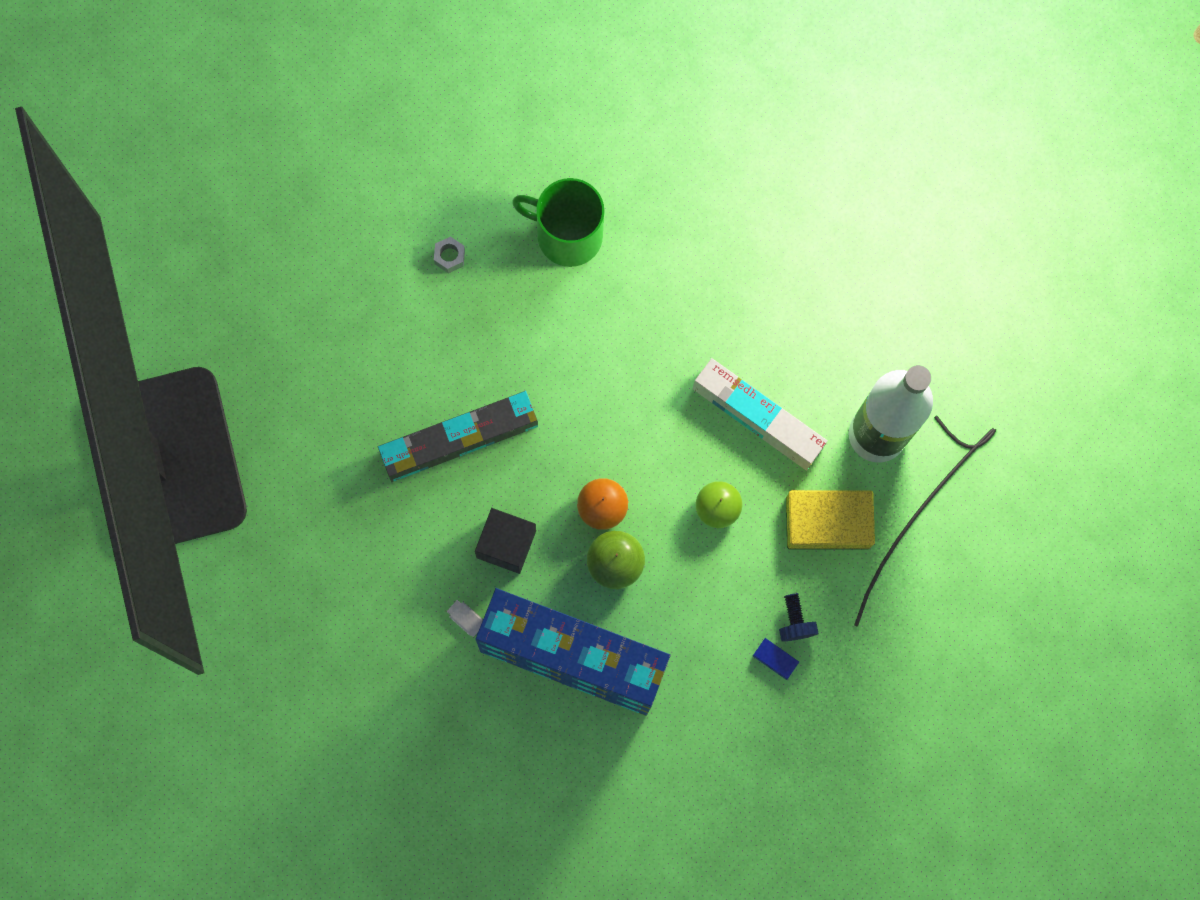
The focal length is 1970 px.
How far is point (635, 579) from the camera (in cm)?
247.1
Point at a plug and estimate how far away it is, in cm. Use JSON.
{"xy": [465, 618], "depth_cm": 249.0}
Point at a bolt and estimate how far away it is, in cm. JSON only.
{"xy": [796, 621], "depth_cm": 247.6}
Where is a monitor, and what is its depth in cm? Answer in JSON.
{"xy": [120, 425], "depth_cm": 221.3}
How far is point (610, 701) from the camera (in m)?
2.47
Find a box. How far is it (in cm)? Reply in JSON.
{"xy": [571, 652], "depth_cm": 234.2}
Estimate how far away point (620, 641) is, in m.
2.35
